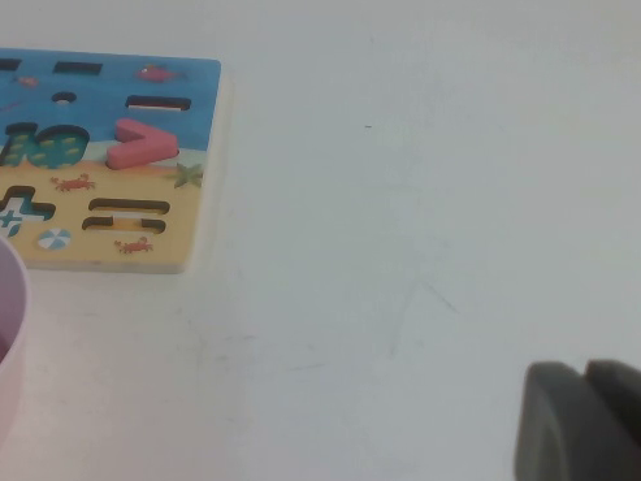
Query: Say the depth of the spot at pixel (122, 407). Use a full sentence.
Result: The camera is separated from the spot at pixel (122, 407) by 28.3cm.
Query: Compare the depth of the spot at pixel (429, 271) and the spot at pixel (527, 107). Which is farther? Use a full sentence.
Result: For the spot at pixel (429, 271) versus the spot at pixel (527, 107), the deeper object is the spot at pixel (527, 107).
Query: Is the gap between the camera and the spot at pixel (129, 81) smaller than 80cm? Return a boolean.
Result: true
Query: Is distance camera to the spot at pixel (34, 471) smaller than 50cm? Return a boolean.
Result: true
